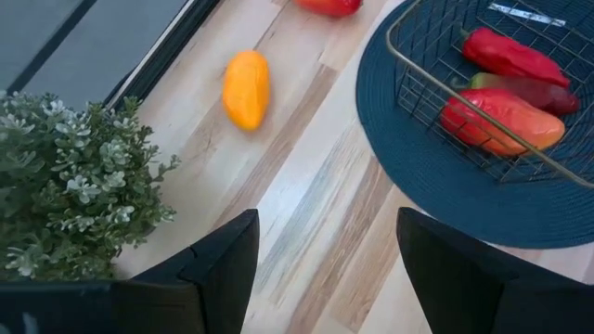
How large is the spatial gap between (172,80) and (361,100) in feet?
0.897

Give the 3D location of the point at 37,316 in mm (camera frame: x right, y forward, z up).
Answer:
(-33, 37, -18)

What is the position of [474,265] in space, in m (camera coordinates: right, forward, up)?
(0.038, 0.065, -0.021)

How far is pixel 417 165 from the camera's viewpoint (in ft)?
1.220

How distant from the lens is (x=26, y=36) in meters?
1.604

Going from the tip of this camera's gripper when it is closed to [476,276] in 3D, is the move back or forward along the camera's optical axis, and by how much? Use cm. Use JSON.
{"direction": "back", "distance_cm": 4.5}

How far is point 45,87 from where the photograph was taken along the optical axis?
1502 mm

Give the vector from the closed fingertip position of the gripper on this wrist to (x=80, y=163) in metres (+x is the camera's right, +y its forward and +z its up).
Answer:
(-0.179, 0.120, 0.024)

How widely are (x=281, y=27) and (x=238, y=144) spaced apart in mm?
190

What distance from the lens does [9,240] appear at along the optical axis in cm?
19.9

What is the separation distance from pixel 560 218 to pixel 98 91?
175.9 cm

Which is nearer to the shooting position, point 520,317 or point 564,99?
point 520,317

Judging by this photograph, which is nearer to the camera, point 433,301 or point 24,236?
point 433,301

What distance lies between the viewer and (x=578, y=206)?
340 millimetres

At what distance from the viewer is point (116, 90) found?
43.1 centimetres

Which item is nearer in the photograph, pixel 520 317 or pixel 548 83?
pixel 520 317

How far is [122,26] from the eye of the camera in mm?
1552

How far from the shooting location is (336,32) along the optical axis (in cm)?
43.3

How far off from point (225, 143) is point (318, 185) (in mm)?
137

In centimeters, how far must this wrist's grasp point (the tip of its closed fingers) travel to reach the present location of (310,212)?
26.3

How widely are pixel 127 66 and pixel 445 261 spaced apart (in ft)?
5.734

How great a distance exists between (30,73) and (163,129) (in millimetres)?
1703

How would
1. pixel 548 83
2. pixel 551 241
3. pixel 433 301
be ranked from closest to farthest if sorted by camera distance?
1. pixel 433 301
2. pixel 551 241
3. pixel 548 83

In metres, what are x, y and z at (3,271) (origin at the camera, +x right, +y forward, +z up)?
(-0.192, 0.193, -0.065)

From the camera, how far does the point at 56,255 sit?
0.213 metres

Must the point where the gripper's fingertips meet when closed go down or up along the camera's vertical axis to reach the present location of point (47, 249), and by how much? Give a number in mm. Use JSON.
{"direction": "down", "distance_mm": 37}

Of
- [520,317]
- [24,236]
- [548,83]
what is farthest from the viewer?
[548,83]
